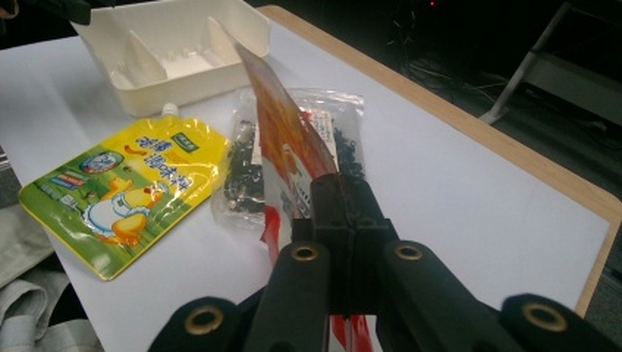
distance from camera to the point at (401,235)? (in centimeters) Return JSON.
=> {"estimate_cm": 35.3}
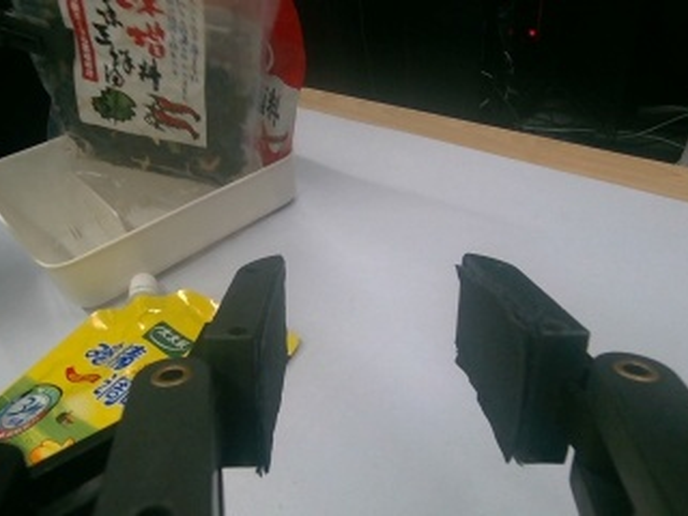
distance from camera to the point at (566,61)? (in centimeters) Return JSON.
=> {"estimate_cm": 181.4}
